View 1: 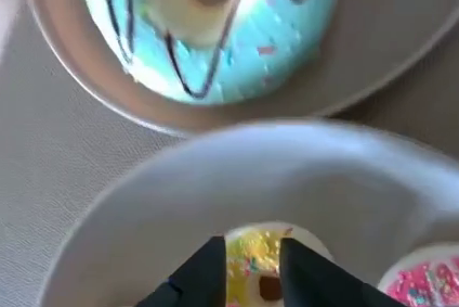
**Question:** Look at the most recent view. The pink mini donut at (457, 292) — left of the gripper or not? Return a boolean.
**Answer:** False

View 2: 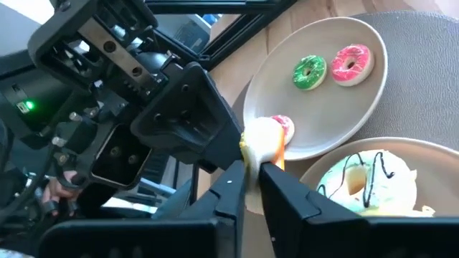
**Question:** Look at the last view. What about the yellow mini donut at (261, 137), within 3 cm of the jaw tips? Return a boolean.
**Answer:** True

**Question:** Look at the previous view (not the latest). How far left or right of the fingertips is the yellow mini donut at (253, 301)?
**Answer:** Left by 0.1 cm.

